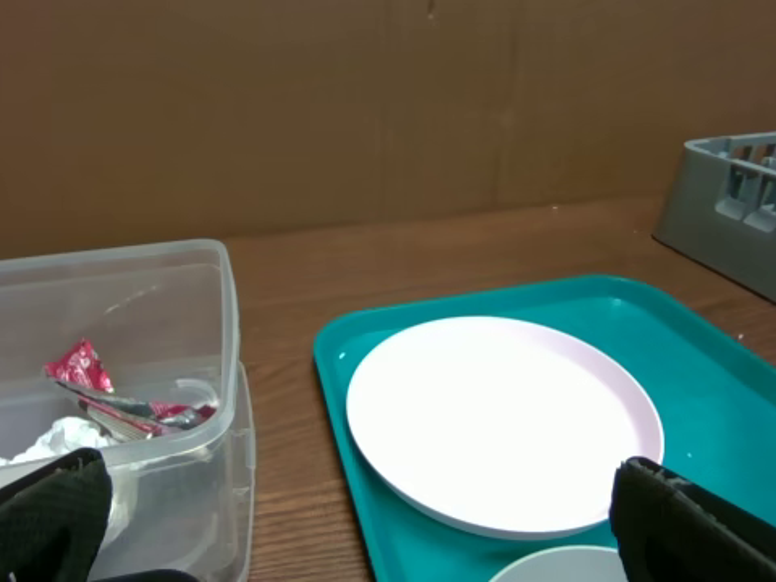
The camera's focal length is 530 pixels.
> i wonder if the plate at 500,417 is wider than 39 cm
No
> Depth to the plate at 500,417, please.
Somewhere near 34 cm.
